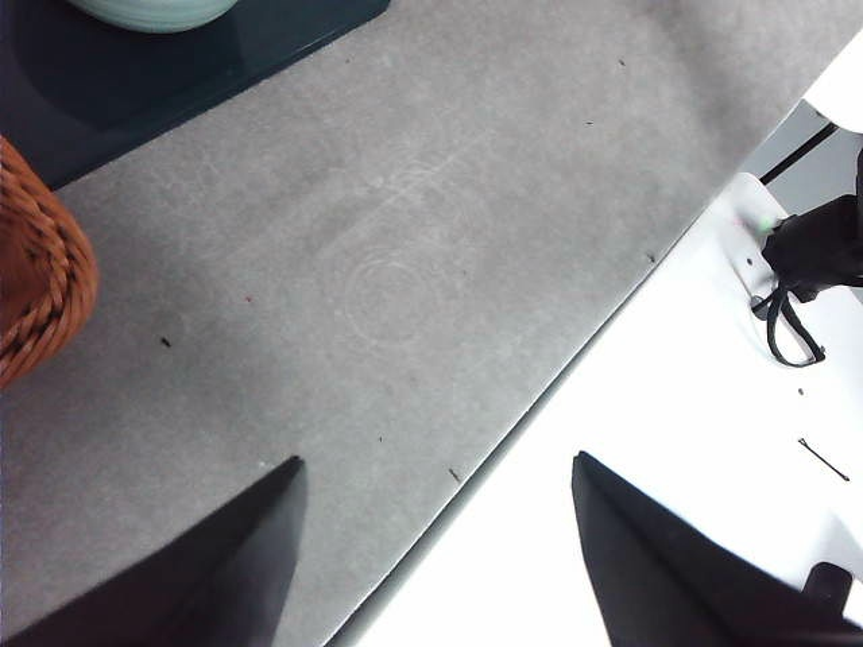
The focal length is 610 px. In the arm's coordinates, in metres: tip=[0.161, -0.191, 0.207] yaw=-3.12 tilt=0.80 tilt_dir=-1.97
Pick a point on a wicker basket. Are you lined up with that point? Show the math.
Wicker basket: at (49, 276)
Where the gripper would land, going straight down: (288, 521)
Gap right in the image ≈ -0.102 m
Gap up in the image ≈ 0.079 m
Image right, in the arm's axes = (cos(yaw), sin(yaw)) = (cos(-3.12), sin(-3.12)) = (-1.000, -0.022)
Image up, in the arm's axes = (-sin(yaw), cos(yaw)) = (0.022, -1.000)
Move = gap right × image right + gap up × image up = -0.102 × (-1.000, -0.022) + 0.079 × (0.022, -1.000) = (0.104, -0.077) m
New position = tip + move = (0.161, -0.191) + (0.104, -0.077) = (0.265, -0.268) m
Distance to move = √(0.104² + (-0.077)²) = 0.129 m
Lined up (within 0.02 m)? 0.129 ≥ 0.02, so no
